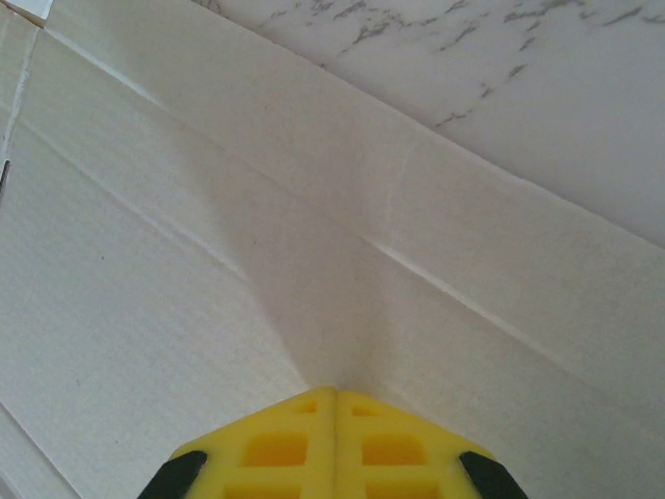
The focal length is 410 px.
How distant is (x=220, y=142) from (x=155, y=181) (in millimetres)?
24

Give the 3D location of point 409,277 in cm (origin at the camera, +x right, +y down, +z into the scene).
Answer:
(1.6, 0.5, 8.6)

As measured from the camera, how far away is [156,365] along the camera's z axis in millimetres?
119

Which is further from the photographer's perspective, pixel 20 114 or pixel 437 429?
pixel 20 114

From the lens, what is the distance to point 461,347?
0.084m

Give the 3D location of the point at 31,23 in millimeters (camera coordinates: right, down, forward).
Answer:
(-93, -71, 126)

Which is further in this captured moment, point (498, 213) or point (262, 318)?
point (262, 318)

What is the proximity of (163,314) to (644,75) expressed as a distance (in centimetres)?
12.0

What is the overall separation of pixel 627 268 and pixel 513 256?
18 millimetres

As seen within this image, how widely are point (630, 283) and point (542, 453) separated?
37mm

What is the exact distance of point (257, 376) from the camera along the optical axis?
10.5 cm

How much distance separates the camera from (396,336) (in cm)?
8.9

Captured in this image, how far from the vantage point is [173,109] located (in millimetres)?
107

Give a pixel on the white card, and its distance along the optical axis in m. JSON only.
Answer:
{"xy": [208, 260], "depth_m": 0.107}

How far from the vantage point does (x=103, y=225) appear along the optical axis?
12.2 cm

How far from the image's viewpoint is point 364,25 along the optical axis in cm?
8.5

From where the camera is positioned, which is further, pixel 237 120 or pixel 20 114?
pixel 20 114

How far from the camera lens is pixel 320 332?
9.6cm
